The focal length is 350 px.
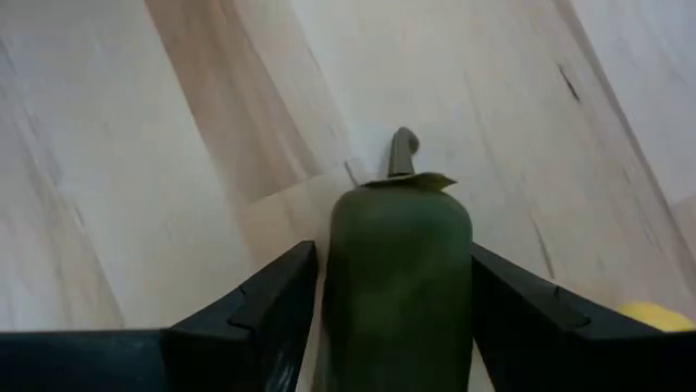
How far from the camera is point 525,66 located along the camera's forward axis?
0.377ft

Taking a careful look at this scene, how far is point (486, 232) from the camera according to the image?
11.2cm

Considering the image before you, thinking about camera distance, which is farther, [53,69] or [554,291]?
[53,69]

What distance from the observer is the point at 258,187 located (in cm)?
11.0

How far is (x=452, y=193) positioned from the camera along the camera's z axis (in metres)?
0.11

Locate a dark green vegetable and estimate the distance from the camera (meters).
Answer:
[401, 271], 0.087 meters

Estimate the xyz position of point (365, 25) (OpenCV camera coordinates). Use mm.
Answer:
(4, -56, 114)

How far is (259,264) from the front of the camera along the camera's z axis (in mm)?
108

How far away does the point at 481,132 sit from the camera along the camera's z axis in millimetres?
113

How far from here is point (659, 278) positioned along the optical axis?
113mm

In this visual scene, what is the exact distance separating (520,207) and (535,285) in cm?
4.4

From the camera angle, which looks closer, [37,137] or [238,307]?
[238,307]

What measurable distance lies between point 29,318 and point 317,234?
0.294 feet

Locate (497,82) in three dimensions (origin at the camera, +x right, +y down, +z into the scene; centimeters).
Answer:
(4.7, -3.8, 11.4)

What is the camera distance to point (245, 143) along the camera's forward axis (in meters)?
0.11

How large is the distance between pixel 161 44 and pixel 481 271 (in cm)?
11.7

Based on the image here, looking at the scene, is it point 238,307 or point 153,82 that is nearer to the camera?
point 238,307

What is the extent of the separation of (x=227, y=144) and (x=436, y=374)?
8.8cm
